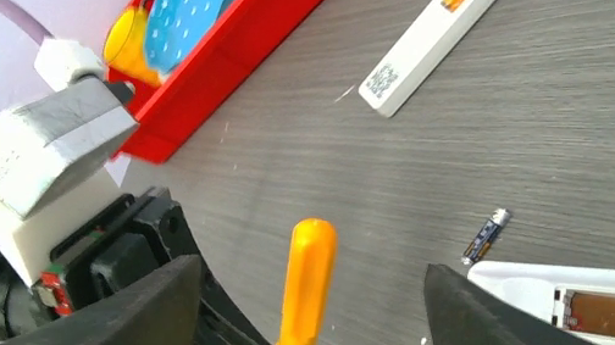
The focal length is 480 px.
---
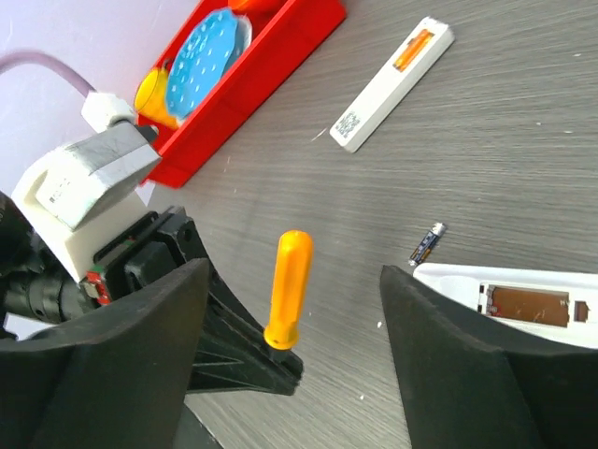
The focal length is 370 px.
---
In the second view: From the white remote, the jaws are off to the left as seen in the photo.
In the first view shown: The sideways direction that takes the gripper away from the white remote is left.
